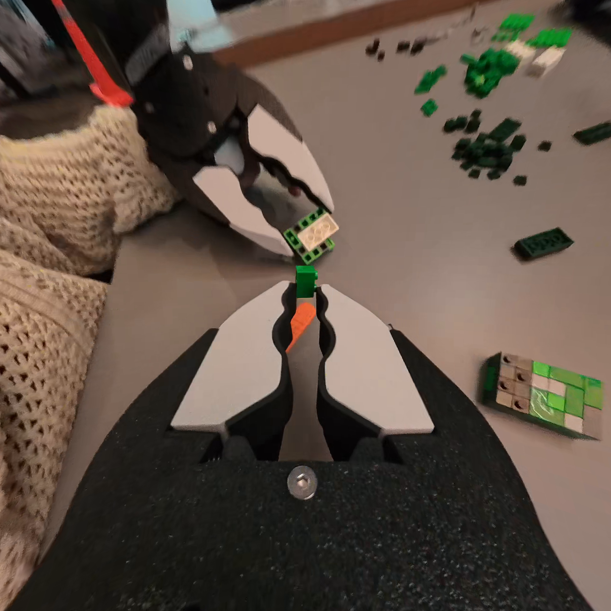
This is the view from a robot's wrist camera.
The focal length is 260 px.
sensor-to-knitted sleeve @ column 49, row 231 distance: 10 in.
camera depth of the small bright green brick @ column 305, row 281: 5 in.
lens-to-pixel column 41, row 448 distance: 7 in.
